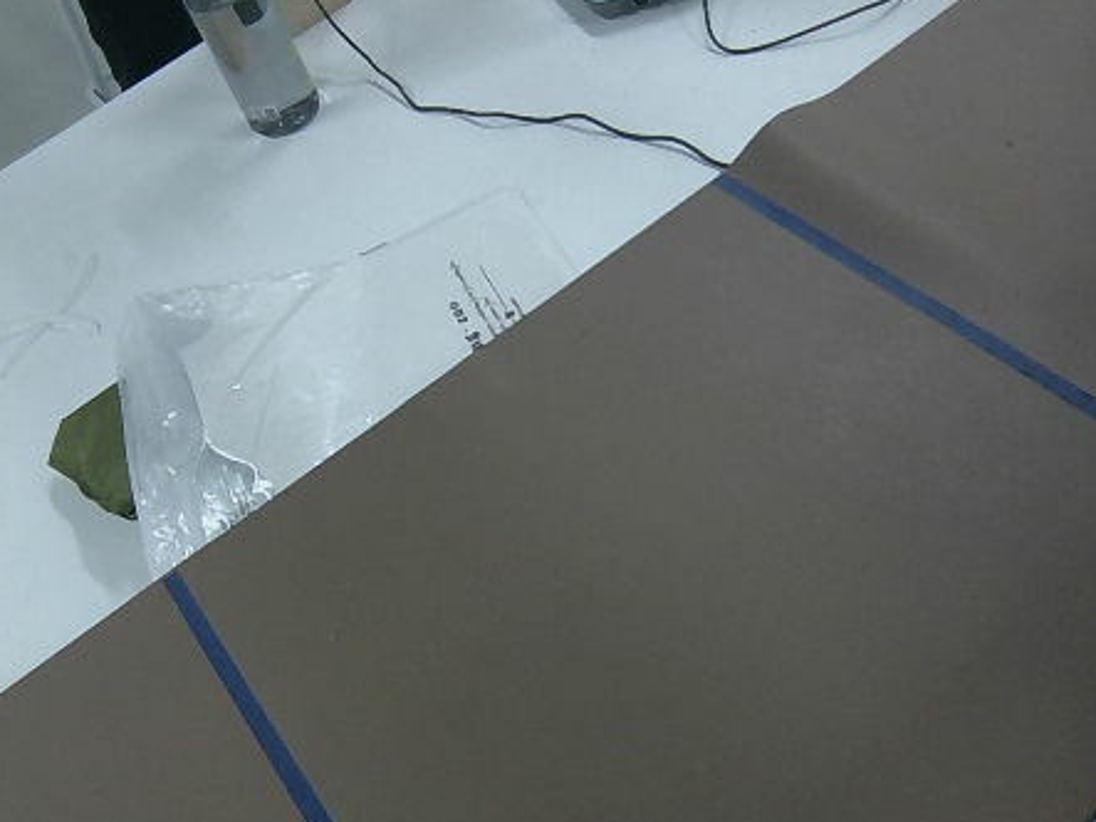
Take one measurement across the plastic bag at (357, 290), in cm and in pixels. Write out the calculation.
Physical size: about 34.8 cm
Edges: (129, 453), (492, 194)
Size in pixels = sqrt((492 - 129)^2 + (453 - 194)^2) = 446 px
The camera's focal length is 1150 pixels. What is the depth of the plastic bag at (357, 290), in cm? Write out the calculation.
Distance = focal length * physical size / size in pixels = 1150 * 34.8 / 446 = 89.7 cm
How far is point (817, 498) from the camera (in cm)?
55.5
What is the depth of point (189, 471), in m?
0.767
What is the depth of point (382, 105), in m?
1.026
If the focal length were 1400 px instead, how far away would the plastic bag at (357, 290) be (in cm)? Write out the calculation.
Distance = focal length * physical size / size in pixels = 1400 * 34.8 / 446 = 109.2 cm
